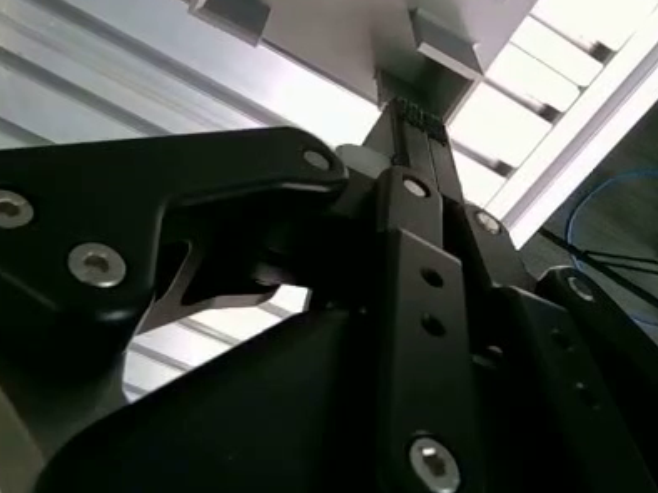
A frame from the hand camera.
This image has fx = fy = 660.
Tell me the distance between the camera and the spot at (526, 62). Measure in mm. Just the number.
324
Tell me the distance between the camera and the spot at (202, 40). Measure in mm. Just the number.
323
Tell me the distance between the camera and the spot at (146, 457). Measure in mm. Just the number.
63
